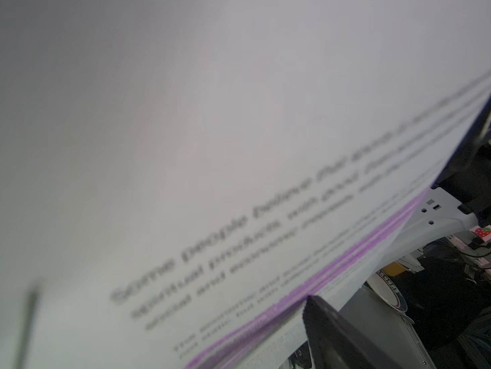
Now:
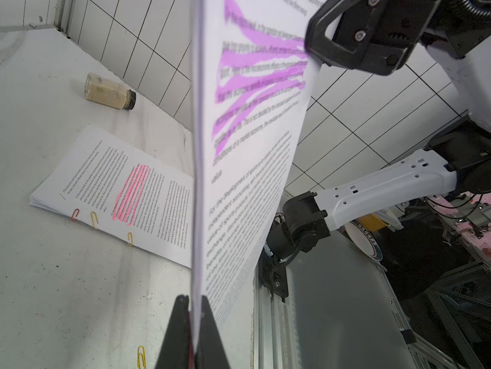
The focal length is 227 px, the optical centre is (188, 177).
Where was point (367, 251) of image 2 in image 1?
[390, 301]
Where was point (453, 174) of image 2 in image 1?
moved
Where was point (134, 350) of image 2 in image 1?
out of view
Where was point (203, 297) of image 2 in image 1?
moved
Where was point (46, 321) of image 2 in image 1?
out of view
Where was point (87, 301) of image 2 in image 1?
out of view
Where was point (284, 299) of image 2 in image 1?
out of view
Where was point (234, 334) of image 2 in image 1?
out of view
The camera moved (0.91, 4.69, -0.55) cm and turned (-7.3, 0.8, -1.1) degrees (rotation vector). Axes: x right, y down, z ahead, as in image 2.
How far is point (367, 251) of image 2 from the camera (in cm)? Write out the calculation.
In image 1: (390, 301)
Lens distortion: small, but non-square pixels can throw off triangulation
Depth by eye ≈ 77.3 cm
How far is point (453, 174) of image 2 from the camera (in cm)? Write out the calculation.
In image 1: it moved, so can't triangulate
Depth by eye ≈ 33.9 cm
